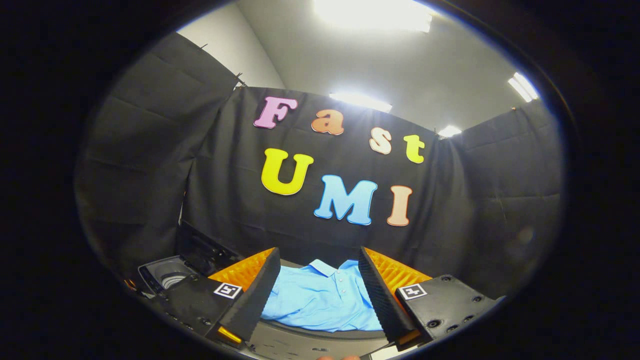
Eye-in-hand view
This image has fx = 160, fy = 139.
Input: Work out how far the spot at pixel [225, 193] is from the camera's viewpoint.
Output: Roughly 0.907 meters.
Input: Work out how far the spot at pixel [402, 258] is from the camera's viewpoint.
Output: Roughly 0.883 meters.
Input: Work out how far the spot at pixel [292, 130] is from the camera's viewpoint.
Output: Roughly 1.039 meters.
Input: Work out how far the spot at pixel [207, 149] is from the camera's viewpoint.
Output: Roughly 0.859 meters.
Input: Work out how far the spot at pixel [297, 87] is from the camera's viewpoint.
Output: Roughly 2.080 meters.
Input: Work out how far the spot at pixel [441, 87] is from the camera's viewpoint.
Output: Roughly 1.246 meters.
